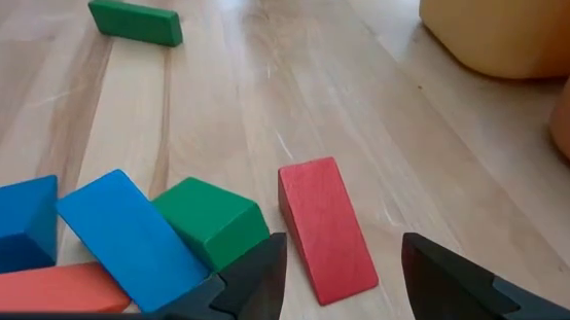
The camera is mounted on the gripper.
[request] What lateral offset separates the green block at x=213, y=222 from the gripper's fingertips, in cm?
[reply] Roughly 5.3 centimeters left for the green block at x=213, y=222.
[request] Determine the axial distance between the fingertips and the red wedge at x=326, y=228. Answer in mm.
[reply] The red wedge at x=326, y=228 is 40 millimeters ahead.
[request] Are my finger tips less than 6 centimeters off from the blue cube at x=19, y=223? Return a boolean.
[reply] False
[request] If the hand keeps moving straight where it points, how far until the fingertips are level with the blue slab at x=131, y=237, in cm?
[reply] 2.8 centimeters or so.
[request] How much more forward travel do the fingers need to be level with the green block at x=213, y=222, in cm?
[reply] Approx. 3.2 centimeters.
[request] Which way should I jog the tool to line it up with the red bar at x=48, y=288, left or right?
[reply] left
